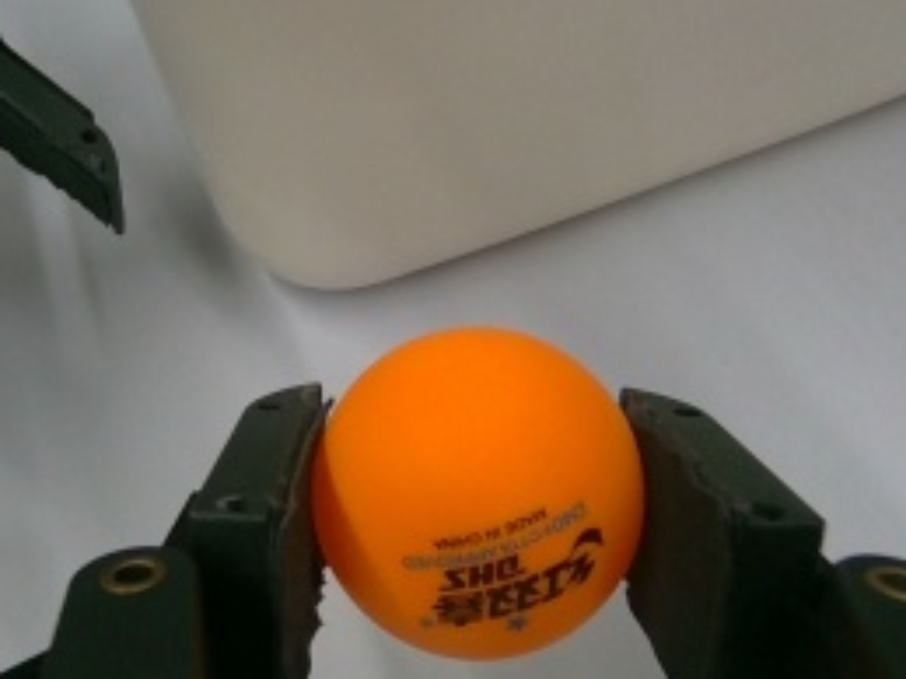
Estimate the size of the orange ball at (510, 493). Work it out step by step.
True size ≈ 3.3 cm
Opposite edges: (313, 493), (641, 493)
Size in the image = 641 − 313 = 328 px
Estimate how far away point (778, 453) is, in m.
0.181
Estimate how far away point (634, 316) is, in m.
0.204
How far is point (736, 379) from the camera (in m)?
0.192
